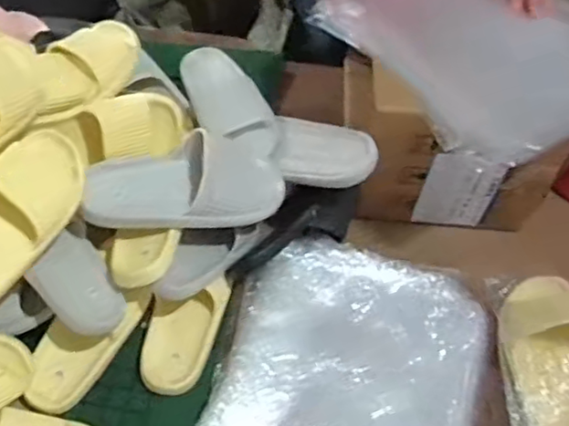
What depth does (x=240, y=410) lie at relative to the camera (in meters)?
0.755

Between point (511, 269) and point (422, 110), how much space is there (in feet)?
1.009

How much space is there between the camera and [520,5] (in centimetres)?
95.6

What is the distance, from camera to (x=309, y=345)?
0.846 meters

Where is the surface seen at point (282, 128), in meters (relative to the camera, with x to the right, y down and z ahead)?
(-0.005, -0.121, 0.917)

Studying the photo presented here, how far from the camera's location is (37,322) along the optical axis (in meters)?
0.783

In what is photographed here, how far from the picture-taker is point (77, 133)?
81.6 centimetres

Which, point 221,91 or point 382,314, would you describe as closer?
point 382,314

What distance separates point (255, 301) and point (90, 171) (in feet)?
0.936

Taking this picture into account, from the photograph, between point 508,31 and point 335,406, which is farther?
point 508,31

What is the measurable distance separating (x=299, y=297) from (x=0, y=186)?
420mm

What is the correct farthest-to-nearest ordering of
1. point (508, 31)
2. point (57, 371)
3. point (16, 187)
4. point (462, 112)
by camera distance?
point (508, 31)
point (462, 112)
point (57, 371)
point (16, 187)

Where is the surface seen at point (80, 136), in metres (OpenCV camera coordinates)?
(-0.272, -0.101, 0.819)

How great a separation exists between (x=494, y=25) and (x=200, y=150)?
0.489 metres

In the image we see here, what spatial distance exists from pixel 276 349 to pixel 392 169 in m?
0.324

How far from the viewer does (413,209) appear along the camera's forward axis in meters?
0.979

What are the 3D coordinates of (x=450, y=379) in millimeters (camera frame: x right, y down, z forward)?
(216, 219, 812)

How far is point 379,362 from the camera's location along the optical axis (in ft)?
2.708

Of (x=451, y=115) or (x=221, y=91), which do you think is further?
(x=221, y=91)

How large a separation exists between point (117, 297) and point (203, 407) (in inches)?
6.98

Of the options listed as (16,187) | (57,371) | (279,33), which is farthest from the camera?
(279,33)

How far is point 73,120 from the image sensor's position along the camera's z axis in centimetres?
81.4

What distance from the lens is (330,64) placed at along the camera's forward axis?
4.212 ft
